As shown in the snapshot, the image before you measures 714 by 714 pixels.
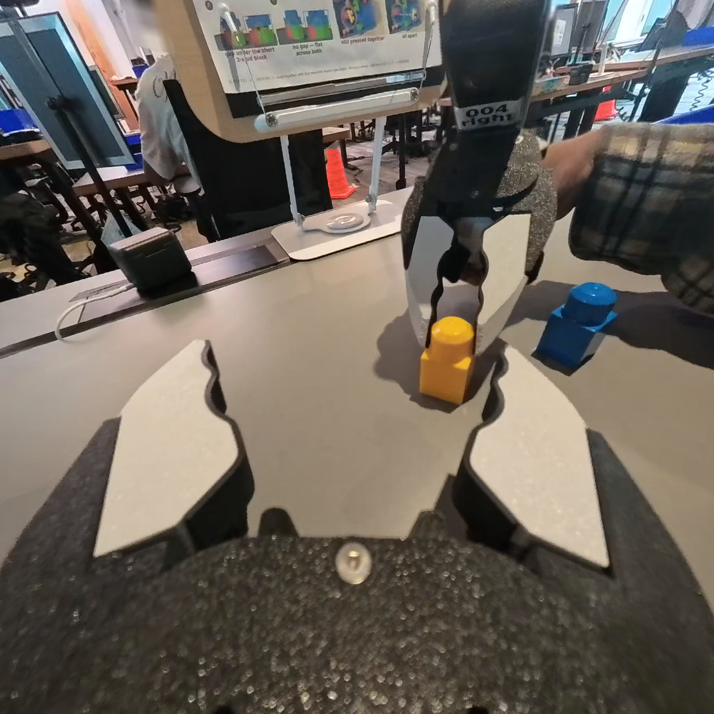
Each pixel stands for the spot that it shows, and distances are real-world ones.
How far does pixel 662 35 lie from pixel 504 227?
3.37 meters

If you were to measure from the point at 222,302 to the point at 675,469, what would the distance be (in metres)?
0.42

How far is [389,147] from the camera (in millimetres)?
4103

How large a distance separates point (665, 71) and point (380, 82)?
11.259 ft

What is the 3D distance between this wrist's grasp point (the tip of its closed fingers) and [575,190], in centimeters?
22.2

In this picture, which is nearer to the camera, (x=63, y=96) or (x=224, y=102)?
(x=224, y=102)

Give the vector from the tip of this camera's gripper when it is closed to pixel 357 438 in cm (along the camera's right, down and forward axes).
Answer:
(0.1, 6.6, 6.4)

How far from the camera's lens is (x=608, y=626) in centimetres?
4.7

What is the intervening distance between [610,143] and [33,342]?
582 millimetres

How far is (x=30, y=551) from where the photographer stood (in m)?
0.05

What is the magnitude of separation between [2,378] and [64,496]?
383 millimetres

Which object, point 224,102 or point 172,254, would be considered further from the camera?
point 172,254

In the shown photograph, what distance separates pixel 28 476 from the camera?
0.21 metres

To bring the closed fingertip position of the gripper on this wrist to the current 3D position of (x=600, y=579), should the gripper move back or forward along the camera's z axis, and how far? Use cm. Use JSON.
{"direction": "back", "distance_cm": 9.2}

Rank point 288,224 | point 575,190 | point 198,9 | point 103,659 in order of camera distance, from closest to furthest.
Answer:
point 103,659
point 575,190
point 198,9
point 288,224

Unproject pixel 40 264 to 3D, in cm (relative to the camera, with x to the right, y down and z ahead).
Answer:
(-189.0, -55.2, 179.0)

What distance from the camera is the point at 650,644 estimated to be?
0.148ft

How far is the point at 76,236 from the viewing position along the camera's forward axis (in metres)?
3.27

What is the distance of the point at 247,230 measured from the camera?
1.21 meters

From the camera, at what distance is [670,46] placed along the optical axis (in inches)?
106.84

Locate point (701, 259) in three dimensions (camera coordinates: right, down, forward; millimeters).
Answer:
(239, -68, 208)

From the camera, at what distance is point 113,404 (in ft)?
0.85

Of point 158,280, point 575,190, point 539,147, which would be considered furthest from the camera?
point 158,280

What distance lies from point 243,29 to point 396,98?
0.18m

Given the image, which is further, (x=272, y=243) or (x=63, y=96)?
(x=63, y=96)

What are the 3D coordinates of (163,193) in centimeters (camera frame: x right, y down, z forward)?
(-221.2, -186.0, 341.7)

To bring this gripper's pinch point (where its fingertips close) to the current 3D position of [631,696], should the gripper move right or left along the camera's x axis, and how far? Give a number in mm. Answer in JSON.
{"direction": "right", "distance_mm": 36}
